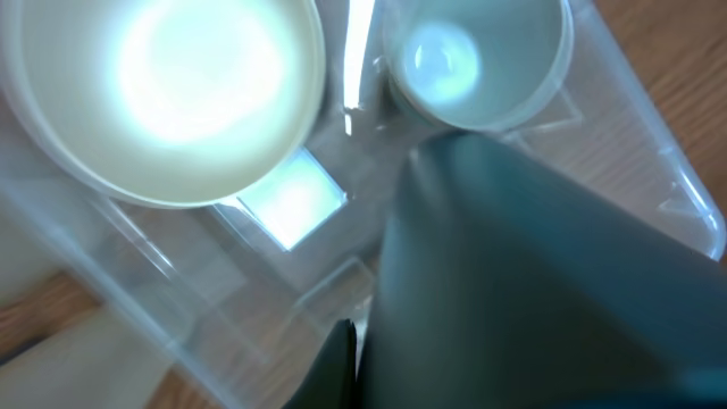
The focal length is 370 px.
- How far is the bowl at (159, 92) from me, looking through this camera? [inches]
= 10
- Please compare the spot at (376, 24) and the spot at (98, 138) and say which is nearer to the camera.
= spot at (98, 138)
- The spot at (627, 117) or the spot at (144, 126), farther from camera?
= spot at (627, 117)
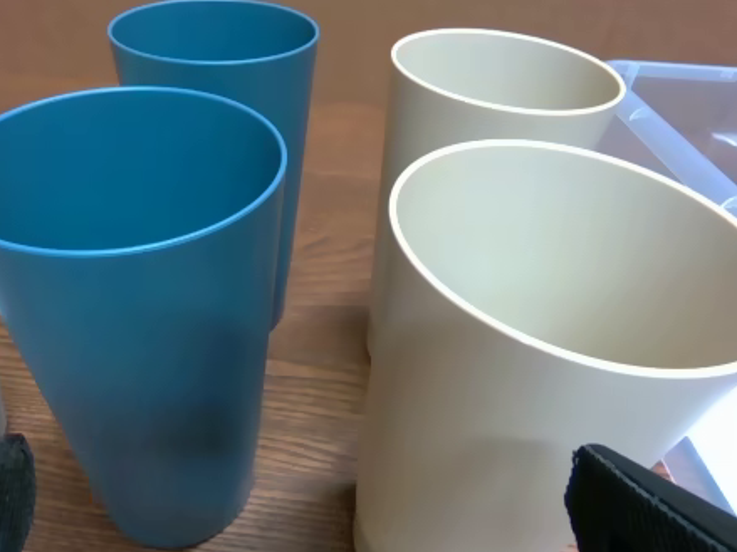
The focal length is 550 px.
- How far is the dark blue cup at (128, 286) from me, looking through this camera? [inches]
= 5
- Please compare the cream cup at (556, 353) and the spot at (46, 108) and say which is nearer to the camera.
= cream cup at (556, 353)
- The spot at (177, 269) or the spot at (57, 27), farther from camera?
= spot at (57, 27)
